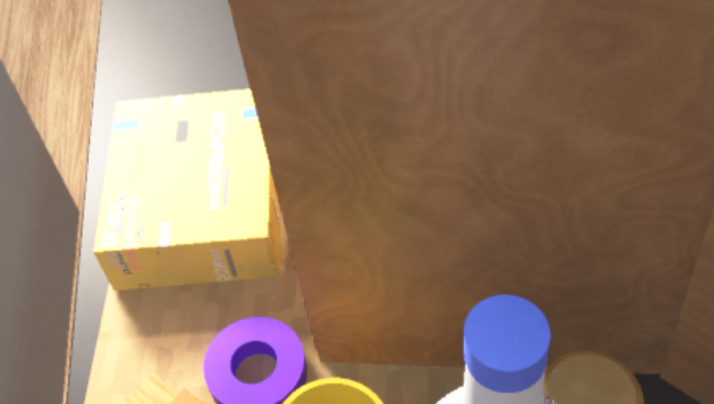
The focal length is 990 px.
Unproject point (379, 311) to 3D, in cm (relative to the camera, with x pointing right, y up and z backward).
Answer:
(1.4, -6.8, -62.5)

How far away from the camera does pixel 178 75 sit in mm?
865

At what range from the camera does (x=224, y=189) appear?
0.718 m

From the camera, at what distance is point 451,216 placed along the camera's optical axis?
0.536 metres

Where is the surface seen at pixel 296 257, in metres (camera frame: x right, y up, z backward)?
(-0.035, -0.032, -0.582)

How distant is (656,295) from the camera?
0.584m

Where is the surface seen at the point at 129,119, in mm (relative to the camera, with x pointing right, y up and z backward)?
(-178, 64, -767)

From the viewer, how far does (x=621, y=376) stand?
518mm

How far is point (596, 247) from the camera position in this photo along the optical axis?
1.802 ft

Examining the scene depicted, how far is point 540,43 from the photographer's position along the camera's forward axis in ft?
1.399

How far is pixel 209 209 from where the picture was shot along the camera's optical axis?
708mm

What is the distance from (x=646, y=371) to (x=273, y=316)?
0.257 m

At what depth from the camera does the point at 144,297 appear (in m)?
0.732
